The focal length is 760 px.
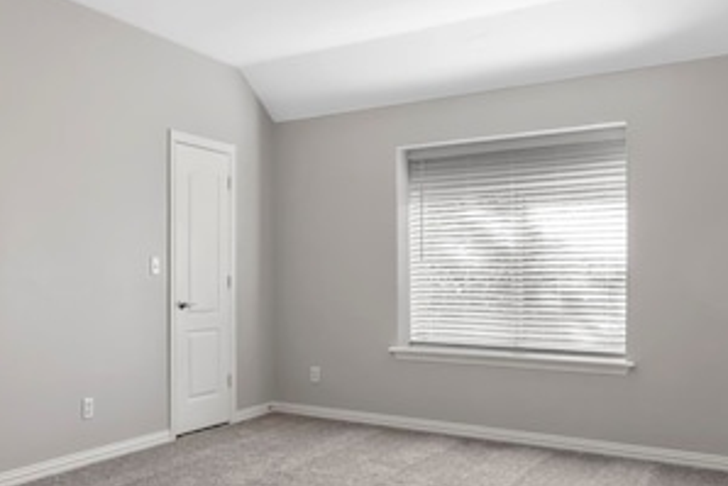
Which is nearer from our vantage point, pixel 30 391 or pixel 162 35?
pixel 30 391

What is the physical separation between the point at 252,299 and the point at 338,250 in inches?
30.8

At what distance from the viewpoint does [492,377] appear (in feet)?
18.0

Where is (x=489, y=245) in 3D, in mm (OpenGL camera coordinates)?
(860, -27, -5702)

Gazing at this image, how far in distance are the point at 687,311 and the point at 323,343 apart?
8.31ft

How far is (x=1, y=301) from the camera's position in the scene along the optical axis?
385 cm

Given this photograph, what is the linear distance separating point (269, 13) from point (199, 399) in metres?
2.68

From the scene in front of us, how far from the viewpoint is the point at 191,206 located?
5.34m

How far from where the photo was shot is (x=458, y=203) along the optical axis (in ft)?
19.1

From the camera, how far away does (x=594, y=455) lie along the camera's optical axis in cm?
509

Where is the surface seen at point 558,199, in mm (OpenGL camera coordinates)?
(1270, 288, -5491)

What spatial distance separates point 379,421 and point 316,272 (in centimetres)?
126

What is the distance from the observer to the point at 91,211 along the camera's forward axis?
4485 mm

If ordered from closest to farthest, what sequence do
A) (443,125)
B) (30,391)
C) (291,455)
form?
1. (30,391)
2. (291,455)
3. (443,125)

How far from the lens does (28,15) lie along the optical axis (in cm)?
409

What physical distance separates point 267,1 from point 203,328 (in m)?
2.30

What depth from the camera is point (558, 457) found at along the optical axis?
16.3 ft

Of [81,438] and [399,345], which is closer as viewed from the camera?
[81,438]

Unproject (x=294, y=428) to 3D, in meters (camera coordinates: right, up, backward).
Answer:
(-0.53, -1.38, -5.57)

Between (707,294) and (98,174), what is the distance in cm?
374

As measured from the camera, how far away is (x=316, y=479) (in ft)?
13.9

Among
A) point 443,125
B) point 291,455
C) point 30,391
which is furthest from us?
point 443,125

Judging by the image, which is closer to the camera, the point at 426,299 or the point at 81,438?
the point at 81,438
